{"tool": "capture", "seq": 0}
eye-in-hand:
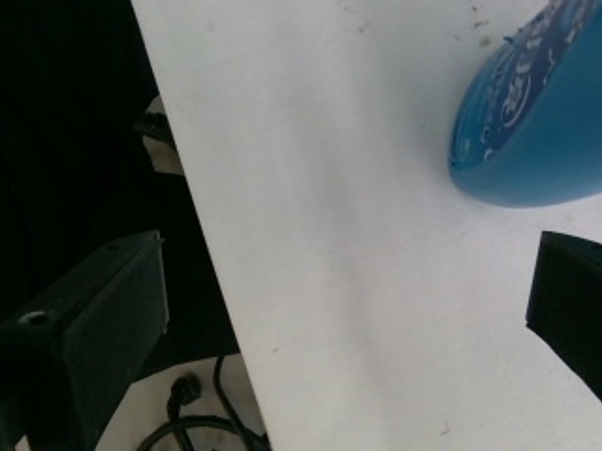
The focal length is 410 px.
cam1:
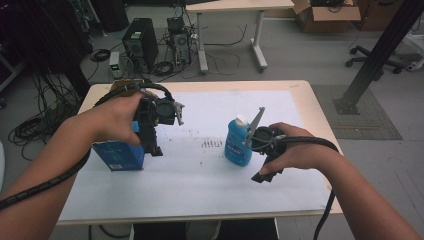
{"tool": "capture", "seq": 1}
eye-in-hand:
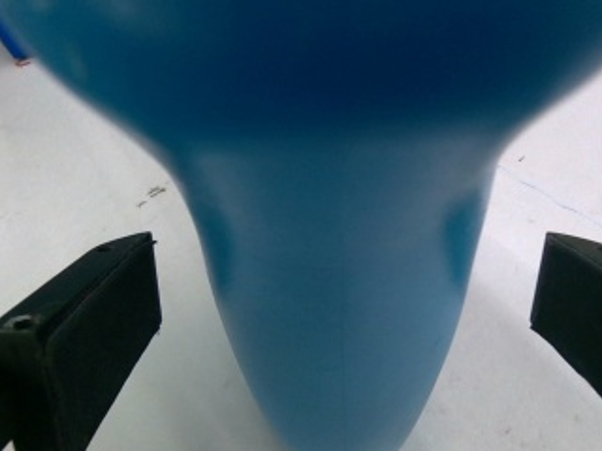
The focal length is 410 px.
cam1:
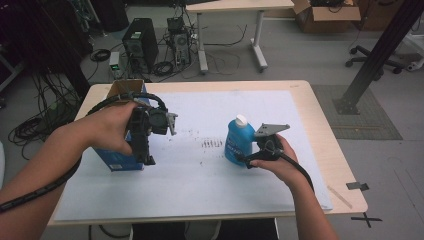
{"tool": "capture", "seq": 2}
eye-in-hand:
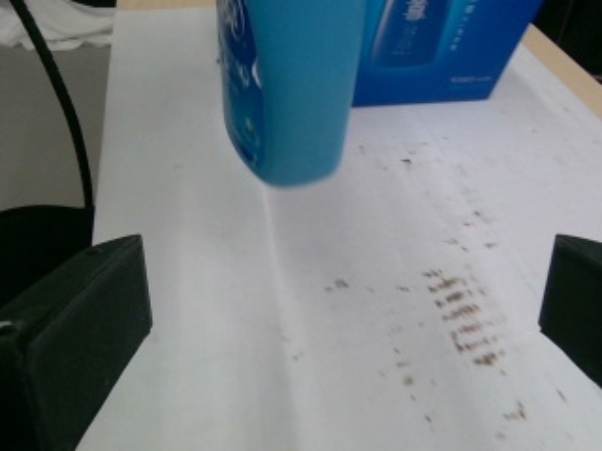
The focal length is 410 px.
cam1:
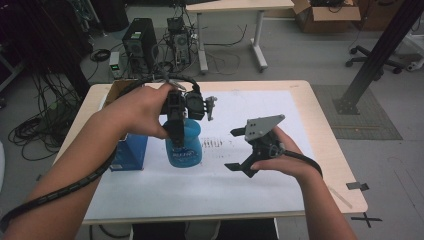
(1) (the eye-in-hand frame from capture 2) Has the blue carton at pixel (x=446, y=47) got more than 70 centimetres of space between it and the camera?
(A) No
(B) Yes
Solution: A
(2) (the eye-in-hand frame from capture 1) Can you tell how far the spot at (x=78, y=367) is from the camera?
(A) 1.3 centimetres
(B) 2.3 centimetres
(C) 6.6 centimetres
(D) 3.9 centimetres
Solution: C
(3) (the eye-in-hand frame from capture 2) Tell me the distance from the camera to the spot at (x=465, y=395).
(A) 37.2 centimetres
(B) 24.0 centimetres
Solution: B
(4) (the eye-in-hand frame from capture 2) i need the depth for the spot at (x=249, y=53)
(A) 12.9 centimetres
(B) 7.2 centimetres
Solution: A
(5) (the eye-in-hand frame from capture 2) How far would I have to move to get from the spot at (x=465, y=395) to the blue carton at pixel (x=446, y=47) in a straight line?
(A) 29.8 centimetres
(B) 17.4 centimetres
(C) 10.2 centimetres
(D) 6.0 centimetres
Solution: A
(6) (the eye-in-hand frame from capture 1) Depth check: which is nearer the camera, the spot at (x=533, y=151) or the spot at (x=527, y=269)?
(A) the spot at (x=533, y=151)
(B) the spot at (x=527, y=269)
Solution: B
